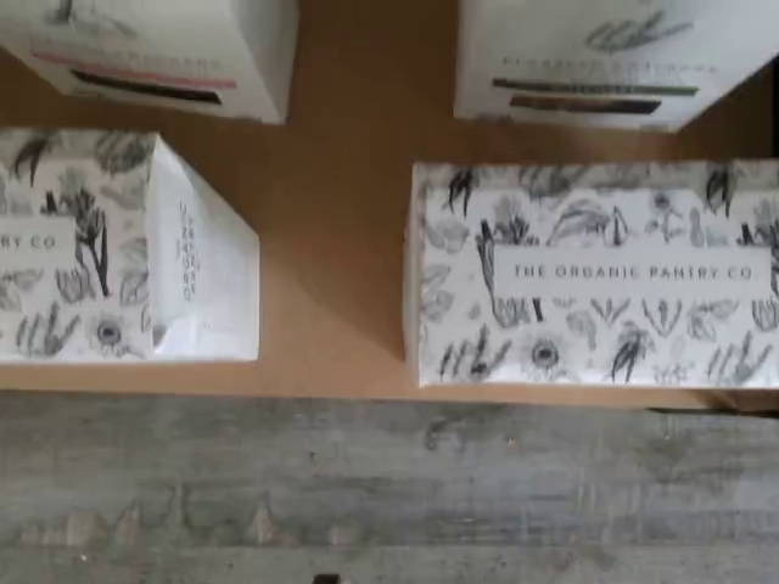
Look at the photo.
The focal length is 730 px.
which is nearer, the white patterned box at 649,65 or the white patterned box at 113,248 white patterned box at 113,248
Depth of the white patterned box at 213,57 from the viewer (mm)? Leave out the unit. 307
